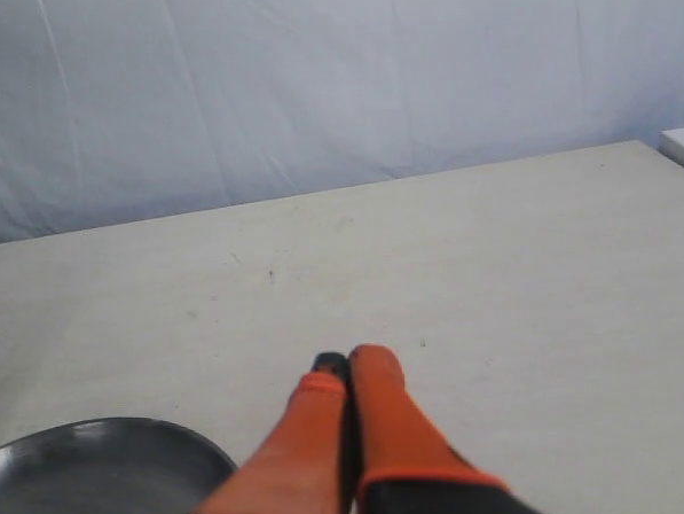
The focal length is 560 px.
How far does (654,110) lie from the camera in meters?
0.69

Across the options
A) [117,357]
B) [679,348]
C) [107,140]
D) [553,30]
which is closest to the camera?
[679,348]

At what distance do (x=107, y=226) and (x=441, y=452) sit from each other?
0.70m

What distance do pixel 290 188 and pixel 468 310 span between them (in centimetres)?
34.3

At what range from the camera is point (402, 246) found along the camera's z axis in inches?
21.89

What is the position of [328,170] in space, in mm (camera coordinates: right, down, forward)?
(-17, -110, 714)

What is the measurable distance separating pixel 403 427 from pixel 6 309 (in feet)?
1.94

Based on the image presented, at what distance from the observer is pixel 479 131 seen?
69.5 centimetres

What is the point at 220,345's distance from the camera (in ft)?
1.53

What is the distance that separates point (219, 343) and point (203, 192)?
313 millimetres

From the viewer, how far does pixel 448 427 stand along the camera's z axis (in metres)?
0.36

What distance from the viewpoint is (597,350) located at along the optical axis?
40.0 centimetres

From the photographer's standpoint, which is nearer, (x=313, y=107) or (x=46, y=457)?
(x=46, y=457)

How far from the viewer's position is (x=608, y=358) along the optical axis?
0.39 metres

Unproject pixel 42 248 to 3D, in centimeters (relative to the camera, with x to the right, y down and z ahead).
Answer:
(-35.6, -1.1, 67.9)

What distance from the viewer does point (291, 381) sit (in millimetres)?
417

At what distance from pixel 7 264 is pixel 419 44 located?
534 mm

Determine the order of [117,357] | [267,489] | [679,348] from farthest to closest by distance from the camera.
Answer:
[117,357] → [679,348] → [267,489]

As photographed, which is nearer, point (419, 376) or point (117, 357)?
point (419, 376)

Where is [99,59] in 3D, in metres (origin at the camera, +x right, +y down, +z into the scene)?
(-0.277, -0.226, 0.645)

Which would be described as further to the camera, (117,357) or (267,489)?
(117,357)

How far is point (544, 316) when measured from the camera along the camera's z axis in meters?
0.44

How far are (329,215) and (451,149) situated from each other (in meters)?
0.19
